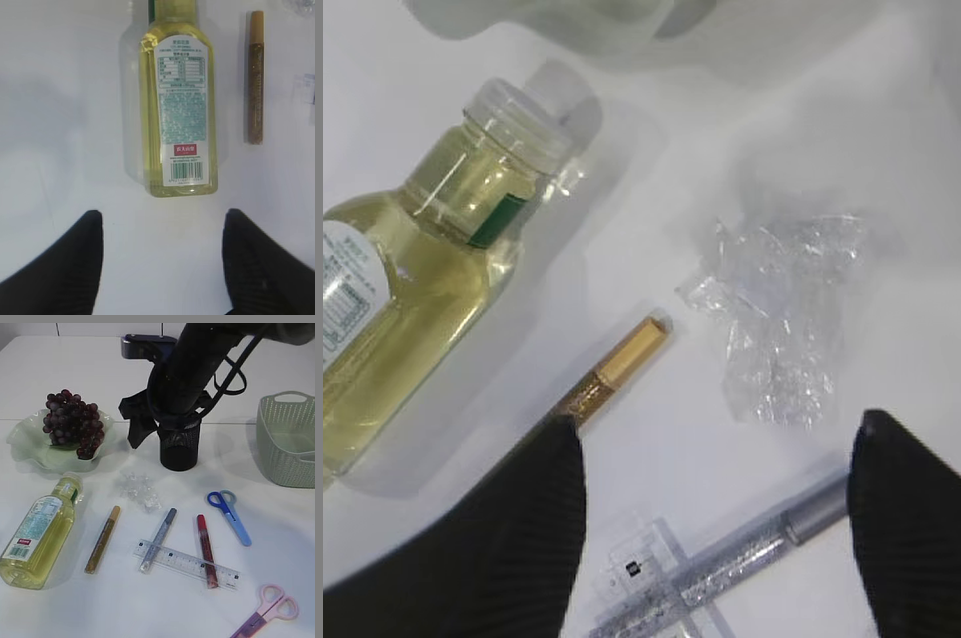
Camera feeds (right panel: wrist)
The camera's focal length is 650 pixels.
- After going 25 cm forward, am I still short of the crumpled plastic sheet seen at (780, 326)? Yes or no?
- no
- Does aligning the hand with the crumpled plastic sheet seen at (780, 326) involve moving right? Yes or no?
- yes
